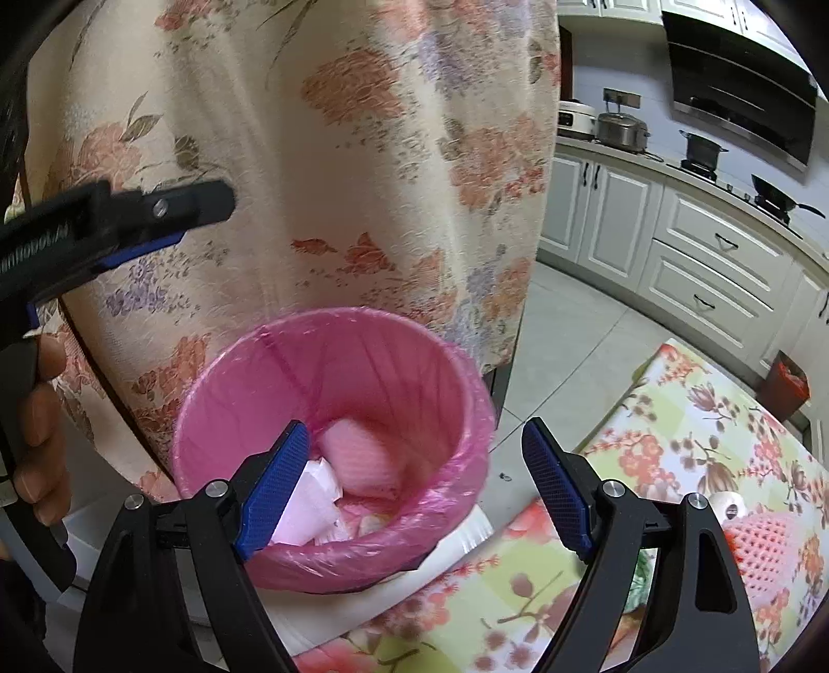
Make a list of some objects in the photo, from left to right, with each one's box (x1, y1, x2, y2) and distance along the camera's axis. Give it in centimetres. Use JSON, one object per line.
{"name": "pink trash bin", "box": [171, 308, 494, 593], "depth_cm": 33.4}
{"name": "pink sponge", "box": [318, 418, 405, 500], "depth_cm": 34.0}
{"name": "white rice cooker", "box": [558, 99, 596, 141], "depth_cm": 123.5}

